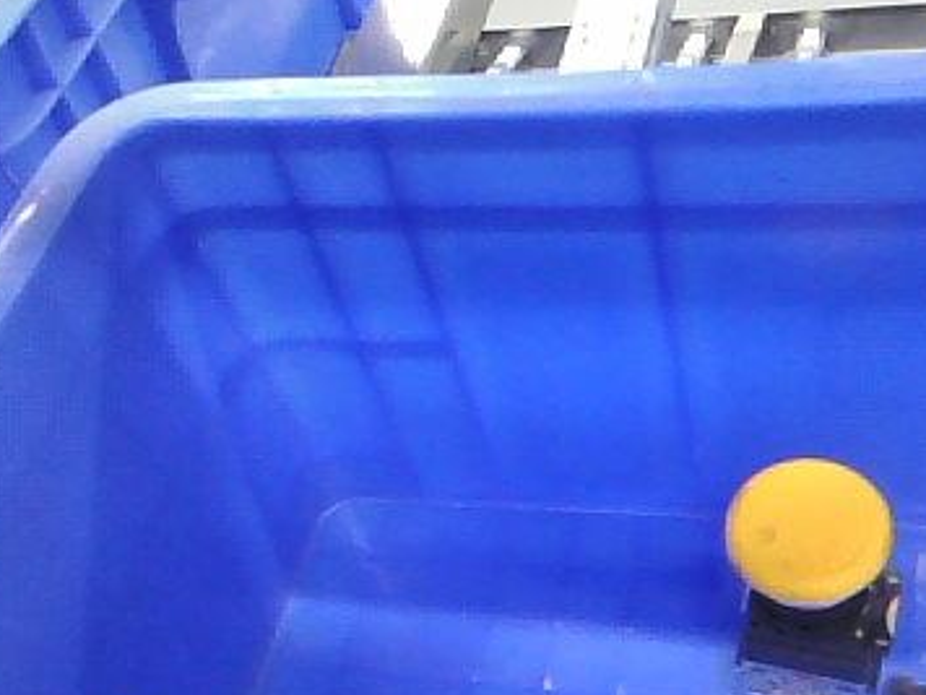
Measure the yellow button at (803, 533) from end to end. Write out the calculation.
True span ≈ 3.7 cm
Edge pixels: (727, 533), (893, 533)
Span in the image = 893 - 727 = 166 px
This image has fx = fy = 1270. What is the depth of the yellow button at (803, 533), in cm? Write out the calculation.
Depth = focal length × true span / span in the image = 1270 × 3.7 / 166 = 28.3 cm
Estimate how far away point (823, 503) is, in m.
0.293
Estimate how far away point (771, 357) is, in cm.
32.5
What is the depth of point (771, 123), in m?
0.268
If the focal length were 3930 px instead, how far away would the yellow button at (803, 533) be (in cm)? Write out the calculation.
Depth = focal length × true span / span in the image = 3930 × 3.7 / 166 = 87.6 cm
